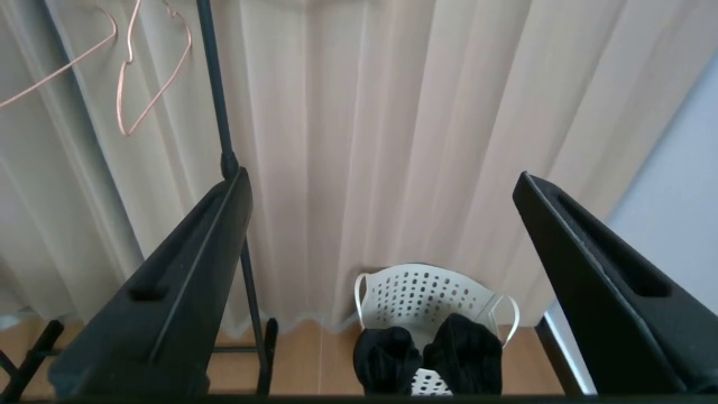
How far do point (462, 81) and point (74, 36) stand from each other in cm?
77.4

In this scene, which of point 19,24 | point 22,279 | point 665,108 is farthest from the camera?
point 22,279

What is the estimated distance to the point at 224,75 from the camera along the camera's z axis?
0.770m

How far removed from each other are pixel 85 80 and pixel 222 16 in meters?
0.319

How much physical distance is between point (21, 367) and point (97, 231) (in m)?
0.507

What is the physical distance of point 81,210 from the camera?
3.285ft

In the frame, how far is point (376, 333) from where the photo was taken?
3.119 ft

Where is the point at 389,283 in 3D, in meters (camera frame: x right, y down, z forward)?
(0.112, 0.265, 1.186)

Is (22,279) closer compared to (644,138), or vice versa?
(644,138)

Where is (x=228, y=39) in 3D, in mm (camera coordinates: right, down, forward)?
(-252, -322, 718)

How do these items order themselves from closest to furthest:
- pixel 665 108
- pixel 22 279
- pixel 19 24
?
pixel 19 24, pixel 665 108, pixel 22 279

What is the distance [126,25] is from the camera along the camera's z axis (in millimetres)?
696

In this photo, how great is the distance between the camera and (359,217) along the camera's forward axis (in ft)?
3.360

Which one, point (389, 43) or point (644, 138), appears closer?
point (389, 43)

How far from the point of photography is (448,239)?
109.5 cm

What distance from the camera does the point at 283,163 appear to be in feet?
3.021

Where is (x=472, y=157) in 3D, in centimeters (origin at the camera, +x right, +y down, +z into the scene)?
(29.1, -11.0, 90.0)

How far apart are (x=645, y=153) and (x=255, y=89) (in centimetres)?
93.6

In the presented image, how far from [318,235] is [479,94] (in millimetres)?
594

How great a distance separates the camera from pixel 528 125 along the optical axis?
0.834 metres

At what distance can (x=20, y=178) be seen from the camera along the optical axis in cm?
86.8

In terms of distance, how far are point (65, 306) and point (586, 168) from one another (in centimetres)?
166.6

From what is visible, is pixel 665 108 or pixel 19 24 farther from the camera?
pixel 665 108
